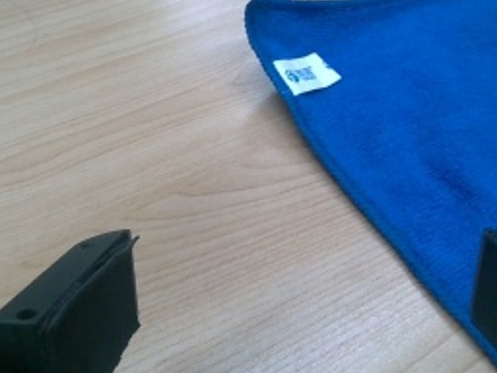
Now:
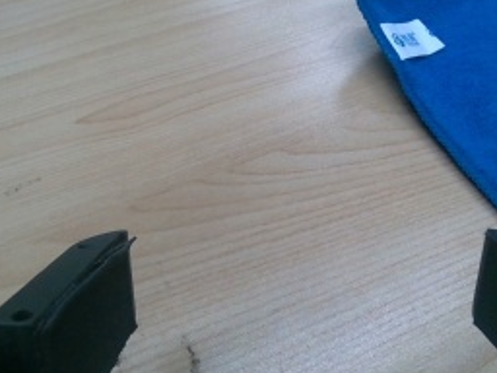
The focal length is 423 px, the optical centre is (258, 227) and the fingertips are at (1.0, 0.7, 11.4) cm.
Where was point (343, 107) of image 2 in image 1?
[241, 145]
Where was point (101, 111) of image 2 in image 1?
out of view
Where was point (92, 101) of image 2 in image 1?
out of view
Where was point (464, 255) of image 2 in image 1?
[353, 288]
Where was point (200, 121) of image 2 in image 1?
[99, 168]
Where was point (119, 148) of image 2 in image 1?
[14, 202]
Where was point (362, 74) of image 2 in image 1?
[261, 110]
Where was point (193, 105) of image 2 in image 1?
[92, 152]
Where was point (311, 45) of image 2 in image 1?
[213, 83]
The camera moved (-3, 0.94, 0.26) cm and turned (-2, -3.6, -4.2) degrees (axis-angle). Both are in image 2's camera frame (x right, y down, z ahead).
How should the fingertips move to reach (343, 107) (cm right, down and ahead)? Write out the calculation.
Same point in image 1: (241, 145)
Lens distortion: small
Corrected for the turn = (241, 145) rotated by (2, 3.6, 4.2) degrees = (274, 130)
Disparity in x = 274 - 343 = -69 px
Pixels from centre = 274 - 258 = 16 px
Depth = (focal length * move right - pixels from centre * move ahead) / disparity = (423 * (-3) - 16 * 0.26) / (-69) = (-1269 - 4.16) / (-69) = -1273.16 / (-69) = 18.5 cm
Right of the camera = (x - centre x) * depth / focal length = (343 - 258) * 18.5 / 423 = 3.7 cm
Down from the camera = (y - centre y) * depth / focal length = (107 - 227) * 18.5 / 423 = -5.2 cm
Offset = (right, down, depth) - fingertips = (3.7, -5.2, 18.5) - (1.0, 0.7, 11.4) = (2.7, -5.9, 7.1) cm
Between the fingers? no
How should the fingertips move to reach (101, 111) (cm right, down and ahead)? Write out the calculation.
Same point in image 1: out of view, so can't triangulate
Depth by eye ~ 18.5 cm
Right of the camera = (x - centre x) * depth / focal length = (101 - 258) * 18.5 / 423 = -6.9 cm
Down from the camera = (y - centre y) * depth / focal length = (111 - 227) * 18.5 / 423 = -5.1 cm
Offset = (right, down, depth) - fingertips = (-6.9, -5.1, 18.5) - (1.0, 0.7, 11.4) = (-7.9, -5.8, 7.1) cm
Between the fingers? no
